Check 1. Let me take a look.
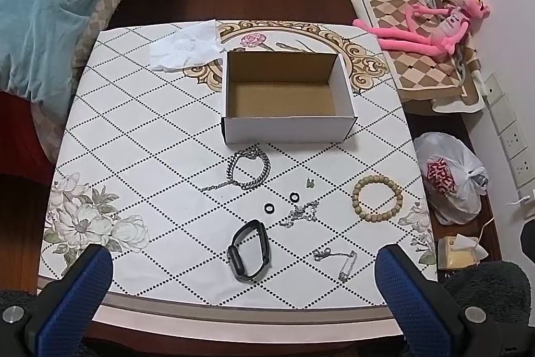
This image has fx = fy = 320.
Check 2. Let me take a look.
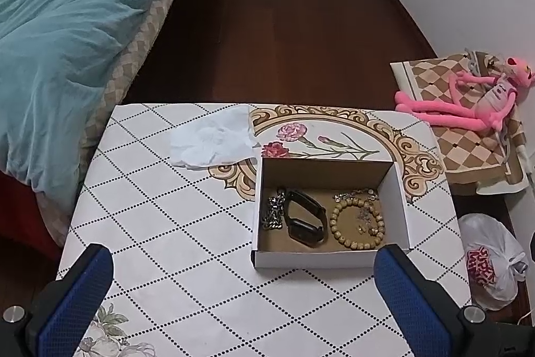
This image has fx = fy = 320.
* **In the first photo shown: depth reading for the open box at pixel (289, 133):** 17.0 in
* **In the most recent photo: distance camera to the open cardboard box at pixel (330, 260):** 12.9 in
